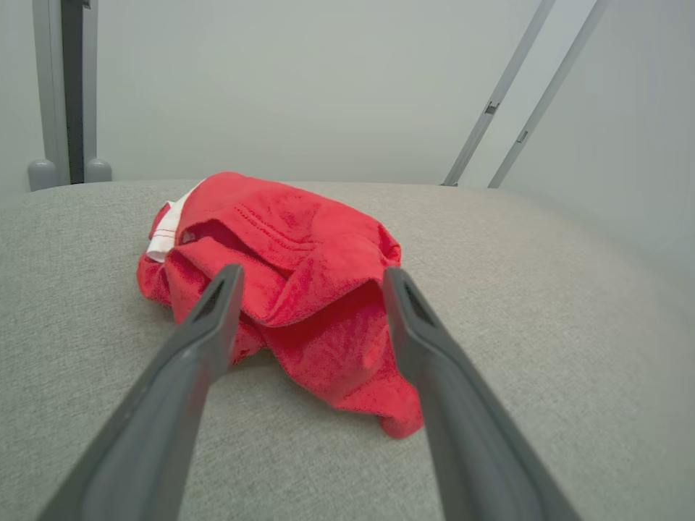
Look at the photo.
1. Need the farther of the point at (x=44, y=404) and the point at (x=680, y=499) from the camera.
The point at (x=680, y=499).
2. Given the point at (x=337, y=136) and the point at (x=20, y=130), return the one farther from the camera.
The point at (x=337, y=136).
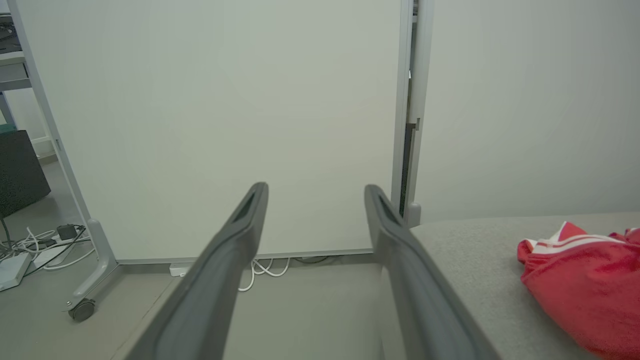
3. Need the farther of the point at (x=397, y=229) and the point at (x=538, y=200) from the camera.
The point at (x=538, y=200).
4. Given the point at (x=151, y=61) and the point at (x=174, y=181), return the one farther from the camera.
The point at (x=174, y=181).
